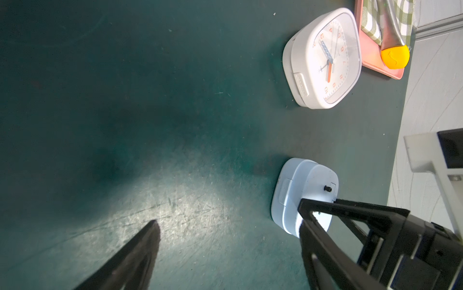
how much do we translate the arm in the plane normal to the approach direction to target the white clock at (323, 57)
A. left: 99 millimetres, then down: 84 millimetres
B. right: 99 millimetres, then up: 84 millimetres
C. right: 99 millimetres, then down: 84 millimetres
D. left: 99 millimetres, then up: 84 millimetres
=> B
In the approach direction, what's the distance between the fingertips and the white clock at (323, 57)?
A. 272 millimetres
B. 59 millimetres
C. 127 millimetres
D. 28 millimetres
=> C
